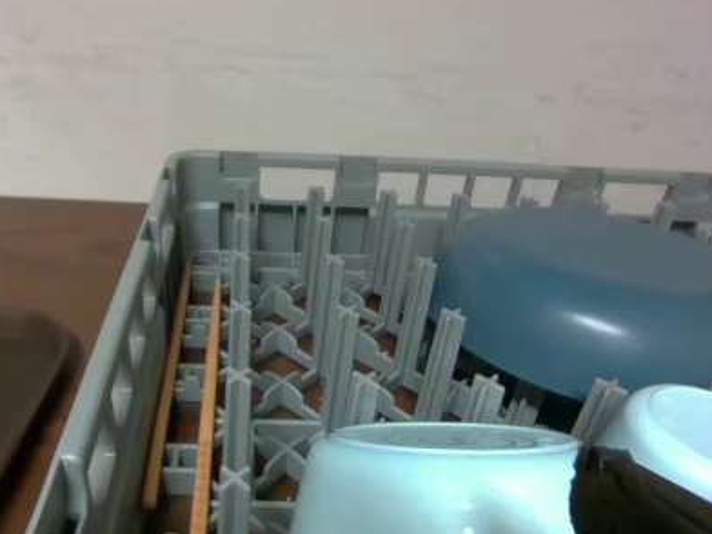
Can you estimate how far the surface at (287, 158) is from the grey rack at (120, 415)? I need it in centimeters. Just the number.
27.8
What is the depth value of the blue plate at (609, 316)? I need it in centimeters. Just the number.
29.8
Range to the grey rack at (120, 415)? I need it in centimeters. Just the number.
23.3
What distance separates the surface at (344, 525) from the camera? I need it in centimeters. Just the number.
17.6
